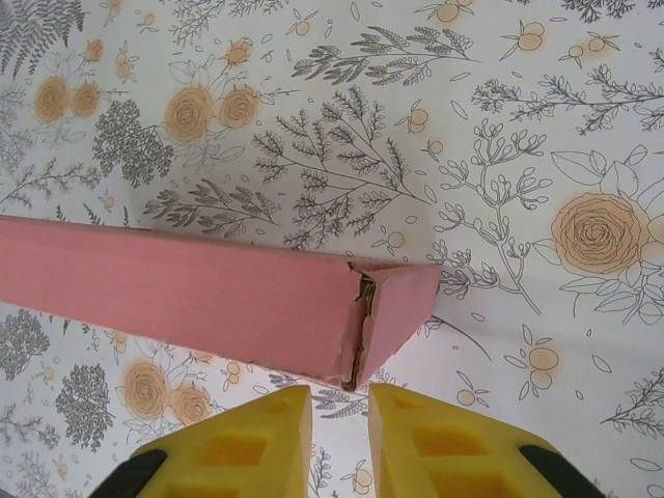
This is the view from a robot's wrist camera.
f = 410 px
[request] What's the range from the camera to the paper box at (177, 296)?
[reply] 12.5 cm
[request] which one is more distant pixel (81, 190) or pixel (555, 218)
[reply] pixel (81, 190)
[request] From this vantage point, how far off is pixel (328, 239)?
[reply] 23.9 cm
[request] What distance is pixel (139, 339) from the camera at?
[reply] 28.4 cm
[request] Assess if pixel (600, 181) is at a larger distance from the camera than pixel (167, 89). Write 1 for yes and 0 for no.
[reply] 0
